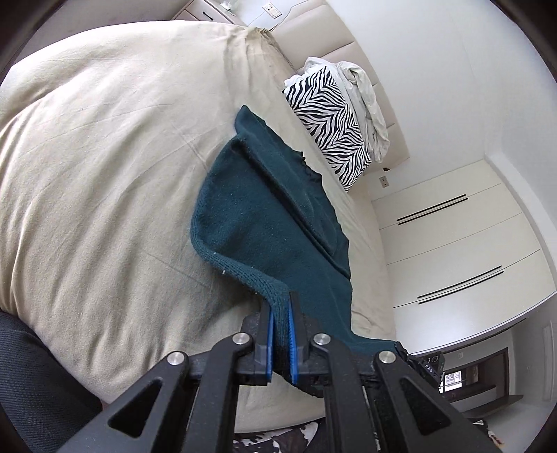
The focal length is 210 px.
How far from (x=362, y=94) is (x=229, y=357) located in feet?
4.06

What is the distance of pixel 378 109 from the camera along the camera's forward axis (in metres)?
0.94

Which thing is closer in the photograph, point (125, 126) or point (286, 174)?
point (125, 126)

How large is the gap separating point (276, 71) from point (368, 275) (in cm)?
108.2

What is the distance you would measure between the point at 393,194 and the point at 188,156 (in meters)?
2.80

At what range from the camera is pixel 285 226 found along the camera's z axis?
0.39 m

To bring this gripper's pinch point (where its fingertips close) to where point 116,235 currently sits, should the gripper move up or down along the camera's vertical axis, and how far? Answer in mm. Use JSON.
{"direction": "up", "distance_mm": 40}

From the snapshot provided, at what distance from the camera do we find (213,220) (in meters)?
0.24

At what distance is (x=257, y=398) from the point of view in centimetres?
20.8

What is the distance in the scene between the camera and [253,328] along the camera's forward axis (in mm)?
91

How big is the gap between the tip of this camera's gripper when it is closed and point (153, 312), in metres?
0.11

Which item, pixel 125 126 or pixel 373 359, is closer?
pixel 373 359

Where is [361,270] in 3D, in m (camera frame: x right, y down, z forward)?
(0.320, 0.113, 0.779)

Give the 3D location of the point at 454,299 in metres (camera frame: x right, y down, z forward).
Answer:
(1.647, 0.545, 1.444)

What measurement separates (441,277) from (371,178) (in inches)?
56.44

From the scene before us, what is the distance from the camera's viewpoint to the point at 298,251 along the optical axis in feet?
1.31

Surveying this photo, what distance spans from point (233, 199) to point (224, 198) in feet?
0.06

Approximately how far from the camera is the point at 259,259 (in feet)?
0.98

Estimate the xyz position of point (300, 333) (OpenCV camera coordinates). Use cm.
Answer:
(1.0, 3.9, 8.6)

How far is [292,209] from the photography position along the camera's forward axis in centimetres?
41.3

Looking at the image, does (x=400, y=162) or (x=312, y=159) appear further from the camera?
(x=400, y=162)

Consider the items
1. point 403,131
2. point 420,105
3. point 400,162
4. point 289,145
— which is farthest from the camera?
point 400,162

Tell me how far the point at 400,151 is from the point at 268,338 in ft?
8.37

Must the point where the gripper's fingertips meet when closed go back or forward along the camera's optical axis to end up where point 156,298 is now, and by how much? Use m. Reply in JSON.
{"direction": "forward", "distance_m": 0.030}

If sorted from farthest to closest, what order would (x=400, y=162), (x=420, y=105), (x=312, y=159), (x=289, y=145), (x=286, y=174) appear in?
(x=400, y=162)
(x=420, y=105)
(x=312, y=159)
(x=289, y=145)
(x=286, y=174)

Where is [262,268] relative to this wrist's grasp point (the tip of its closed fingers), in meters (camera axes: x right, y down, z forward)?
(-0.022, 0.003, 0.168)

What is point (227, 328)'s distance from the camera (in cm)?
21.4
